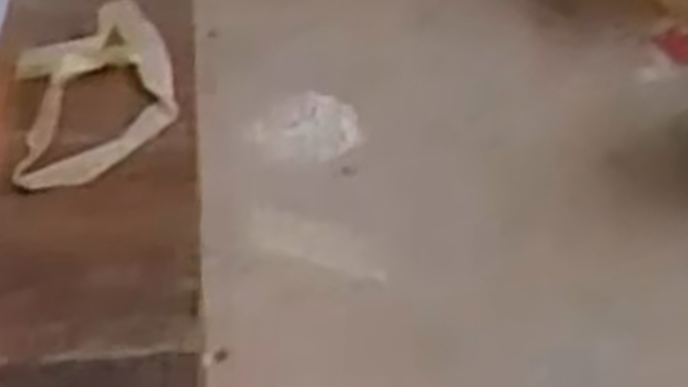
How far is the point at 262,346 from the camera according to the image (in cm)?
58.9

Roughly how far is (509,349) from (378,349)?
5.9 centimetres

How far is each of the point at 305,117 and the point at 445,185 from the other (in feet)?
0.257

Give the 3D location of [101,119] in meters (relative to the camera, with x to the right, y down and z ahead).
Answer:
(-0.302, -0.093, 1.688)

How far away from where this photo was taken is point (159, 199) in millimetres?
1612

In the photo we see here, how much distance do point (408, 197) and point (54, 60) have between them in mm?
1155

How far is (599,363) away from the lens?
1.967ft

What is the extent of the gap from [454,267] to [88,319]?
955 mm

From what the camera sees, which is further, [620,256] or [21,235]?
[21,235]

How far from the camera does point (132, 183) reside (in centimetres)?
163.6

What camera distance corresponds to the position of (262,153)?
2.164ft

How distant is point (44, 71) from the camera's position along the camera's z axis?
1716mm

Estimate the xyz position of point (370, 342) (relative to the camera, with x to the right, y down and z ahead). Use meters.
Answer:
(0.012, 0.065, 0.598)

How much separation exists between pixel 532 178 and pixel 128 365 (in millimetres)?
897

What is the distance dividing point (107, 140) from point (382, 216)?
110.3 centimetres

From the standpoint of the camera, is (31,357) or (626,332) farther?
(31,357)

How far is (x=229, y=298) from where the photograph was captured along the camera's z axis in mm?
598

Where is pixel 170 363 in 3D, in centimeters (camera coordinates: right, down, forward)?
(-19.0, 18.6, 148.3)

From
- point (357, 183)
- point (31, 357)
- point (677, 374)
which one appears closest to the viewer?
point (677, 374)

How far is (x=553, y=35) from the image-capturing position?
73.1 cm

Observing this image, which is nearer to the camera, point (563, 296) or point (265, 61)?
point (563, 296)

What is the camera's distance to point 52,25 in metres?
1.830

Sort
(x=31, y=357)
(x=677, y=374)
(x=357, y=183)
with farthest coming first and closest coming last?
(x=31, y=357), (x=357, y=183), (x=677, y=374)
